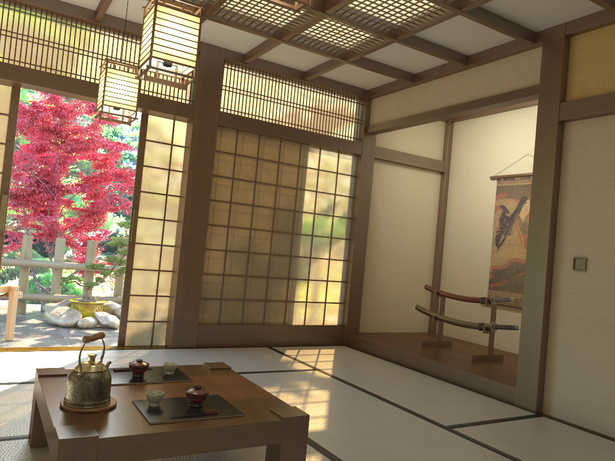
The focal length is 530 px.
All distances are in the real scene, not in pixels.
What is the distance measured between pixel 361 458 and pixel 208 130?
3.52 meters

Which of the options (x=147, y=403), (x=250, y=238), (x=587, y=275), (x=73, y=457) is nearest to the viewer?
(x=73, y=457)

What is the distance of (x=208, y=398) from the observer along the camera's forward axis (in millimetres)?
2434

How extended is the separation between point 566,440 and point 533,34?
3.07 meters

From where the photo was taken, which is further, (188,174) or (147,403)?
(188,174)

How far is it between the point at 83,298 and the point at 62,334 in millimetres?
1023

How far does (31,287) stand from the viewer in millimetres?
10192

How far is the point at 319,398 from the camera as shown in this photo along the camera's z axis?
383 centimetres

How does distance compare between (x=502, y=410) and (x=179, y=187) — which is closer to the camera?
(x=502, y=410)

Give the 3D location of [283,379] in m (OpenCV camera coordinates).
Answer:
(-0.19, 1.20, 4.31)

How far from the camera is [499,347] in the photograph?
6034 millimetres

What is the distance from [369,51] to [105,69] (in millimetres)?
2408

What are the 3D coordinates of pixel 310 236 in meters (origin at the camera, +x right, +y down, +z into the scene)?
(0.03, 0.07, 5.99)

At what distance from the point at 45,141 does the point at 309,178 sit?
12.1ft

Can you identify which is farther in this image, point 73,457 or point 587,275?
point 587,275

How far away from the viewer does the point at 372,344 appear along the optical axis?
5.76 m

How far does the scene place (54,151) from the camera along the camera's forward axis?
23.5 feet

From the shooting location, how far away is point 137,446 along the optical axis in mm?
1938

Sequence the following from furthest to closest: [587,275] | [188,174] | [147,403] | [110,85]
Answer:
1. [188,174]
2. [587,275]
3. [110,85]
4. [147,403]

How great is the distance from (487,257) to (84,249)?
18.8 feet

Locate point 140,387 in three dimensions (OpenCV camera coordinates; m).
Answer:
(-0.79, 0.75, 2.53)

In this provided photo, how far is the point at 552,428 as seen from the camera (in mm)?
3626

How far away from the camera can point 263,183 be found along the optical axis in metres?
5.67
